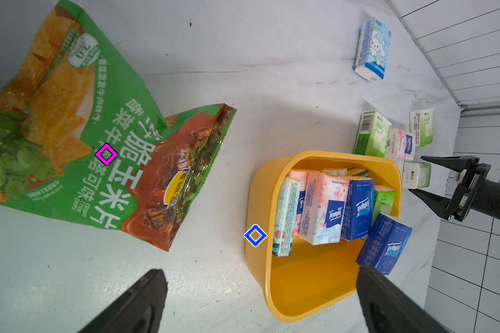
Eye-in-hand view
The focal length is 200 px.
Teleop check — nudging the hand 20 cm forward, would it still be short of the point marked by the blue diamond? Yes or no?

no

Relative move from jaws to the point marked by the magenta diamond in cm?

left: 9.0 cm / up: 3.6 cm / forward: 4.8 cm

